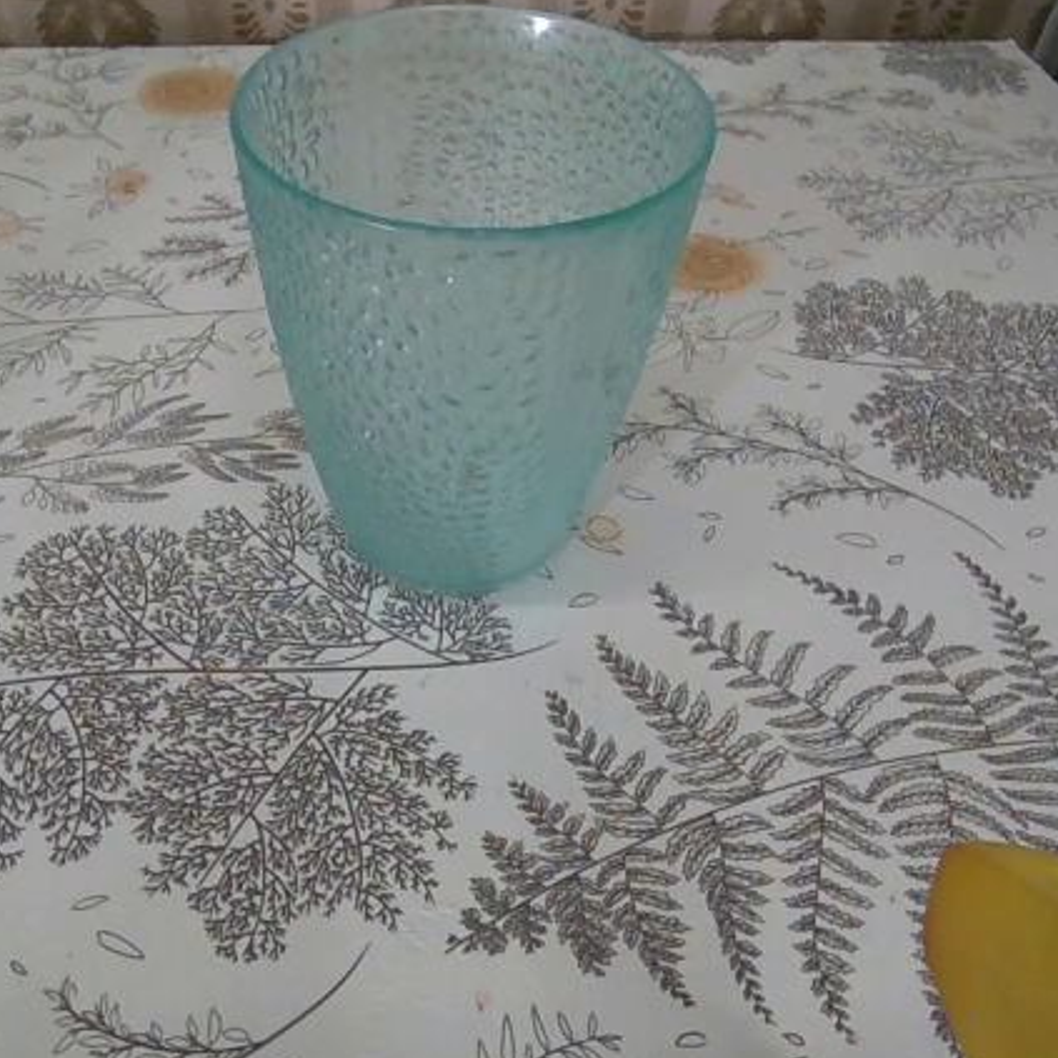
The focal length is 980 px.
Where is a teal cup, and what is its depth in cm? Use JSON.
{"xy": [471, 281], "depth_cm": 13.7}
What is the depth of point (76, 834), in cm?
17.6
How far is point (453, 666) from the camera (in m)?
0.20
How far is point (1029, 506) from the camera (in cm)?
23.5
